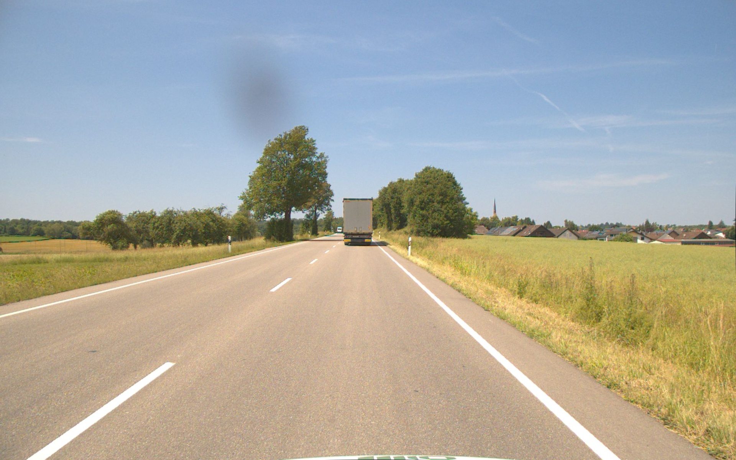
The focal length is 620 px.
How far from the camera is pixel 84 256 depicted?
4874cm

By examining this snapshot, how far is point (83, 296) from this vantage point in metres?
13.4

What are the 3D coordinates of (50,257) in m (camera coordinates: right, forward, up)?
(-25.95, 49.58, -2.41)

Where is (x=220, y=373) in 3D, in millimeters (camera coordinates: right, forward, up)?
(-1618, 6516, -1478)

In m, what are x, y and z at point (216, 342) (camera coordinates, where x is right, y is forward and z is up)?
(-2.11, 8.26, -1.48)

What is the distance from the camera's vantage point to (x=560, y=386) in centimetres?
617

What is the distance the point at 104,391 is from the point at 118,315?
17.7 feet

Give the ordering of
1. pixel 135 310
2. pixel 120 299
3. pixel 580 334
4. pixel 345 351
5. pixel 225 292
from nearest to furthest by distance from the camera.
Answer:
pixel 345 351, pixel 580 334, pixel 135 310, pixel 120 299, pixel 225 292

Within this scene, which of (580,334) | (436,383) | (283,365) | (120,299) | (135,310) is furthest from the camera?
(120,299)

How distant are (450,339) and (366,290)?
22.4ft

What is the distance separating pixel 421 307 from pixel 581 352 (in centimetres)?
477

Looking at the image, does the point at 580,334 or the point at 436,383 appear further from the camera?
the point at 580,334

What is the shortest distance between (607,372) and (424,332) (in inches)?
129

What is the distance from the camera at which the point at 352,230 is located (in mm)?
53214

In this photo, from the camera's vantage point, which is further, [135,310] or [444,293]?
[444,293]

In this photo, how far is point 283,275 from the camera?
20107 millimetres

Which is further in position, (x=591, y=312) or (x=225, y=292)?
(x=225, y=292)

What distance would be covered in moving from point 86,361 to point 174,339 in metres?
1.48

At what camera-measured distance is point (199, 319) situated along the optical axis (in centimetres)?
1039

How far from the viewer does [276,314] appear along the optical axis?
1108 cm

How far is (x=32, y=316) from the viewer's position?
415 inches

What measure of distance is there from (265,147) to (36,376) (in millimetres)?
69567

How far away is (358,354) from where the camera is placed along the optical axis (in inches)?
304
